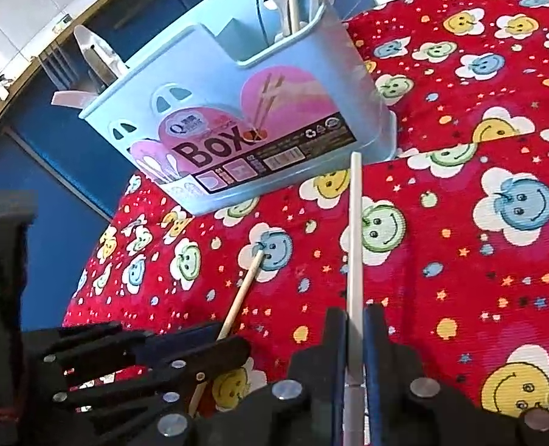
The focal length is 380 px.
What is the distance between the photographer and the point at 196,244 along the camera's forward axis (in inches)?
10.72

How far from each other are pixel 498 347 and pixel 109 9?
2.707ft

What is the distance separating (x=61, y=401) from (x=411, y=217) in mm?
186

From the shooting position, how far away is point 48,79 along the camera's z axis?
570 millimetres

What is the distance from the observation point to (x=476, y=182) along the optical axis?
159 mm

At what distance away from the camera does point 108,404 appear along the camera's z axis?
0.14 m

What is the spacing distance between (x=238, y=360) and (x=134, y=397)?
6.7cm

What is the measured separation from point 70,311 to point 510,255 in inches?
17.10

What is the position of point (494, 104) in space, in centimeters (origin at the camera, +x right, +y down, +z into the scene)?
(13.1, -7.4, 19.1)

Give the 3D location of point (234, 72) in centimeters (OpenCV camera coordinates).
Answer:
(-2.4, -8.0, 18.9)

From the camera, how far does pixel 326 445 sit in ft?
0.22

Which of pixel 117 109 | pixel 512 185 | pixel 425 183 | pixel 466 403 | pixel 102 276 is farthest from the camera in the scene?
pixel 102 276

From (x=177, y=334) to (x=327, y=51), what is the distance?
17.5cm

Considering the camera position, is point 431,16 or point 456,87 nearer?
point 456,87

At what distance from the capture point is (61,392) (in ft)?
0.45

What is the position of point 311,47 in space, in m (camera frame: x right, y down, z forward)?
(0.016, -0.090, 0.176)

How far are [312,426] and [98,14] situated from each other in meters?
0.80

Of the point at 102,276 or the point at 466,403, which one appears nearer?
the point at 466,403

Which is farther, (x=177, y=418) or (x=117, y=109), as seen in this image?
(x=117, y=109)

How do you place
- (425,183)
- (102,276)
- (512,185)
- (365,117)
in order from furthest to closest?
(102,276) > (365,117) > (425,183) > (512,185)

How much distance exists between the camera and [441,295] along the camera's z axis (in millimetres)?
147

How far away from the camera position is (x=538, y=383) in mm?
99

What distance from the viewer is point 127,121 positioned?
0.24 metres
